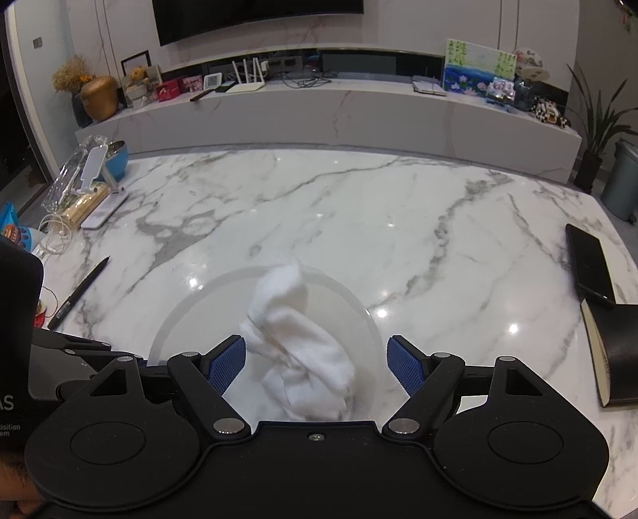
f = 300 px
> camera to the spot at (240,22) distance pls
44.1 inches
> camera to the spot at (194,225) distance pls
15.6 inches
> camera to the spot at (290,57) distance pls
51.6 inches
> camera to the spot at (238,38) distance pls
49.3 inches
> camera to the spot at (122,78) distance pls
58.3 inches
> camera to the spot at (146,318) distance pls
11.4 inches
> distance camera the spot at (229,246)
14.1 inches
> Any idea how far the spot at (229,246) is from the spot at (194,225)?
3.2 inches
